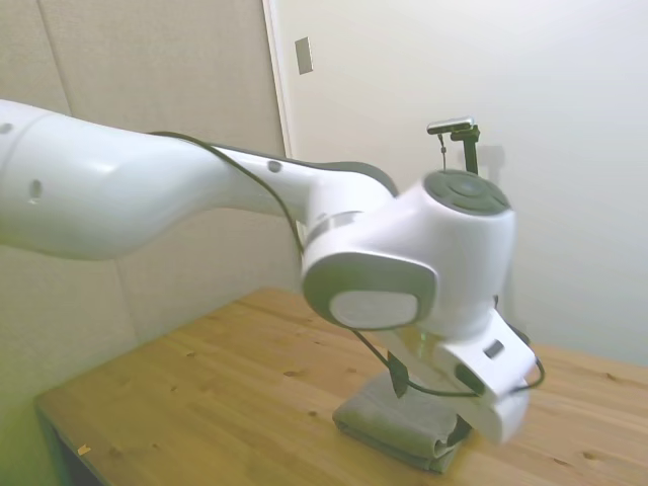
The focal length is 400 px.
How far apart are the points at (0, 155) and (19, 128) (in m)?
0.02
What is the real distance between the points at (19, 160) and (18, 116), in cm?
3.9
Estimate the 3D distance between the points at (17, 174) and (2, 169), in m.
0.01
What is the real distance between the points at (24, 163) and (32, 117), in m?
0.04
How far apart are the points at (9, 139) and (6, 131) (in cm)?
0.7
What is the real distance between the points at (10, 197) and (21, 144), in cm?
3.7
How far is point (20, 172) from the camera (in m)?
0.26
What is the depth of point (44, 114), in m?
0.29
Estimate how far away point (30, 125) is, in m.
0.28
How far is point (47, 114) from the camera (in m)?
0.29
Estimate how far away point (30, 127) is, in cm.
27.5
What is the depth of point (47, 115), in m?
0.29
